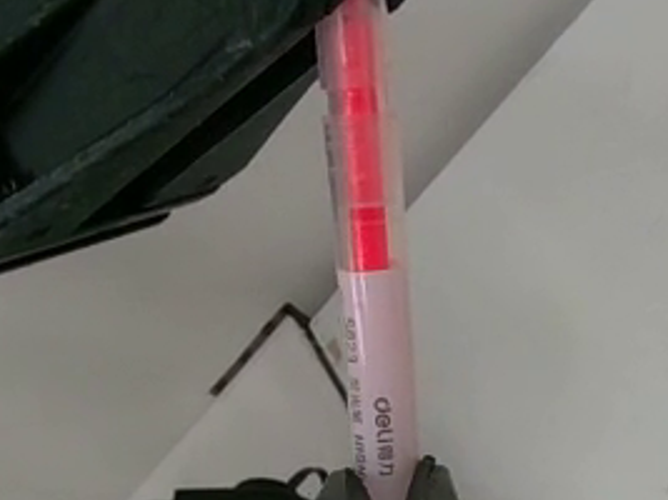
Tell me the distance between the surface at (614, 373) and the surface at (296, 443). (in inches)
9.7 in
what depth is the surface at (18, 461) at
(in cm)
74.7 cm
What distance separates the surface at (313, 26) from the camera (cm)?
13.1 cm
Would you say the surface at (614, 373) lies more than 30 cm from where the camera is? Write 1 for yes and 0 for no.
1
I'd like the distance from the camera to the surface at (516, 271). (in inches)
23.4 in
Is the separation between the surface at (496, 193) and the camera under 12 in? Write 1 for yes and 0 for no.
0
